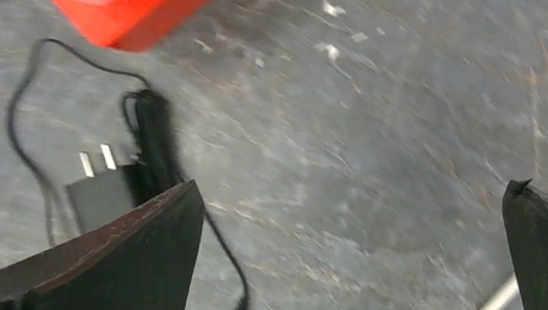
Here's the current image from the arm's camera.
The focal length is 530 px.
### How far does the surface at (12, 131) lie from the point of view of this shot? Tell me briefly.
About 331 mm from the camera.

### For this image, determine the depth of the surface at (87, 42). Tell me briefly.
Roughly 325 mm.

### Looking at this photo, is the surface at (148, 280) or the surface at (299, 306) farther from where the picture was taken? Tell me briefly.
That's the surface at (299, 306).

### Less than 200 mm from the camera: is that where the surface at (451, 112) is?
no

